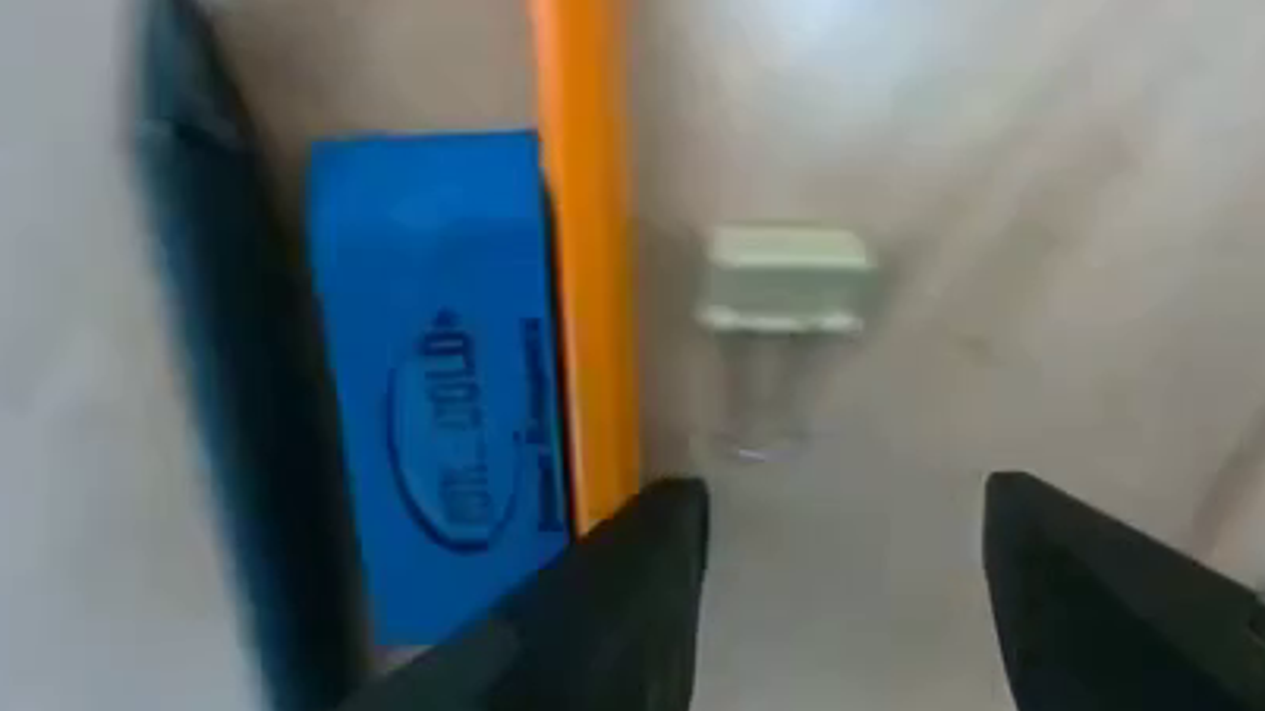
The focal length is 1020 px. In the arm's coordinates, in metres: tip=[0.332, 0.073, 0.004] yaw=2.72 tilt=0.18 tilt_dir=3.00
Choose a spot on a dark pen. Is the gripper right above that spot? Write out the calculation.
Dark pen: at (206, 303)
Spot straight below the gripper: (840, 514)
Gap right in the picture ≈ -0.057 m
Gap up in the picture ≈ 0.028 m
Picture right, in the arm's axes = (cos(yaw), sin(yaw)) = (cos(2.72), sin(2.72)) = (-0.912, 0.409)
Picture up, in the arm's axes = (-sin(yaw), cos(yaw)) = (-0.409, -0.912)
Move = gap right × picture right + gap up × picture up = -0.057 × (-0.912, 0.409) + 0.028 × (-0.409, -0.912) = (0.041, -0.049) m
Goal = tip + move = (0.332, 0.073) + (0.041, -0.049) = (0.373, 0.024) m
Length of the move = √(0.041² + (-0.049)²) = 0.064 m
Lined up (within 0.02 m)? 0.064 ≥ 0.02, so no
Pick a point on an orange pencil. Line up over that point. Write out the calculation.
Orange pencil: at (571, 111)
Spot straight below the gripper: (840, 514)
Gap right in the picture ≈ -0.026 m
Gap up in the picture ≈ 0.043 m
Picture right, in the arm's axes = (cos(yaw), sin(yaw)) = (cos(2.72), sin(2.72)) = (-0.912, 0.409)
Picture up, in the arm's axes = (-sin(yaw), cos(yaw)) = (-0.409, -0.912)
Move = gap right × picture right + gap up × picture up = -0.026 × (-0.912, 0.409) + 0.043 × (-0.409, -0.912) = (0.006, -0.050) m
Goal = tip + move = (0.332, 0.073) + (0.006, -0.050) = (0.338, 0.023) m
Length of the move = √(0.006² + (-0.050)²) = 0.050 m
Lined up already (within 0.02 m)? 0.050 ≥ 0.02, so no
